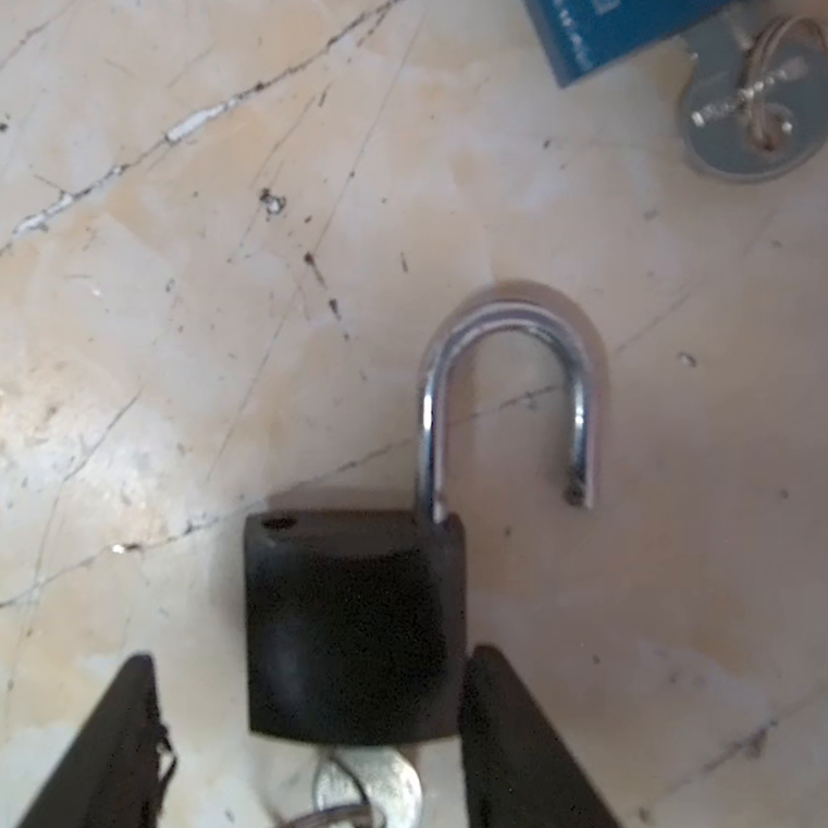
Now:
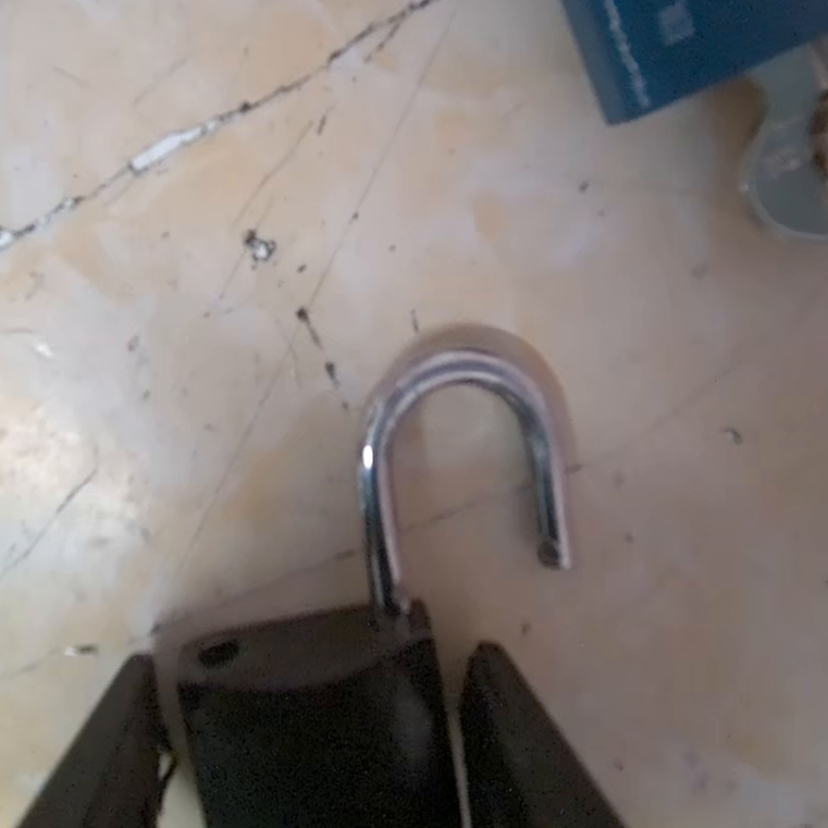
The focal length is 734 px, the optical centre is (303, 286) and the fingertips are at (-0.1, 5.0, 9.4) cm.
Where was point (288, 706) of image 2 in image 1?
[334, 571]
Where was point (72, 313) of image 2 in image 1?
[120, 261]
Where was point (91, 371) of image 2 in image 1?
[136, 309]
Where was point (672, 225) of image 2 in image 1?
[625, 175]
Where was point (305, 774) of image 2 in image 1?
[338, 630]
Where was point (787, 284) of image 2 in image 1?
[730, 223]
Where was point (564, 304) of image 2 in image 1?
[531, 244]
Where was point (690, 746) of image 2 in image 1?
[660, 644]
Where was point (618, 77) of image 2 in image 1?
[562, 46]
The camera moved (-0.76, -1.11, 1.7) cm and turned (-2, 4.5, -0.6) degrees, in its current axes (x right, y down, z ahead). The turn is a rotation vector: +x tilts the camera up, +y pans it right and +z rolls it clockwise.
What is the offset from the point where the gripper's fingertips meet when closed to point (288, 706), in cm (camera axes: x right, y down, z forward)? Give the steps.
Same point in image 1: (334, 571)
Lens distortion: small
Corrected for the turn = (334, 571) rotated by (2, -4.5, 0.6) degrees = (273, 542)
Parallax in y = 542 - 706 = -164 px
Pixels from centre = 542 - 286 = 256 px
Depth = (focal length * move down - pixels from centre * move ahead) / parallax = (734 * (-1.11) - 256 * 1.7) / (-164) = (-814.74 - 435.2) / (-164) = -1249.94 / (-164) = 7.6 cm
Right of the camera: about -0.2 cm
Down from the camera: about 4.1 cm
From the fingertips = (right, down, depth) - fingertips = (-0.2, 4.1, 7.6) - (-0.1, 5.0, 9.4) = (-0.1, -0.9, -1.8) cm
Between the fingers? maybe
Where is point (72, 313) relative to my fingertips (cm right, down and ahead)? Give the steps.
Same point in image 1: (120, 261)
Lens distortion: small
Corrected for the turn = (120, 261) rotated by (2, -4.5, 0.6) degrees = (57, 232)
Parallax in y = 232 - 313 = -81 px
Pixels from centre = 232 - 286 = -54 px
Depth = (focal length * move down - pixels from centre * move ahead) / parallax = (734 * (-1.11) - (-54) * 1.7) / (-81) = (-814.74 - (-91.8)) / (-81) = -722.94 / (-81) = 8.9 cm
Right of the camera = (x - centre x) * depth / focal length = (72 - 303) * 8.9 / 734 = -2.8 cm
Down from the camera = (y - centre y) * depth / focal length = (313 - 286) * 8.9 / 734 = 0.3 cm
From the fingertips = (right, down, depth) - fingertips = (-2.8, 0.3, 8.9) - (-0.1, 5.0, 9.4) = (-2.7, -4.7, -0.5) cm
Between the fingers? no
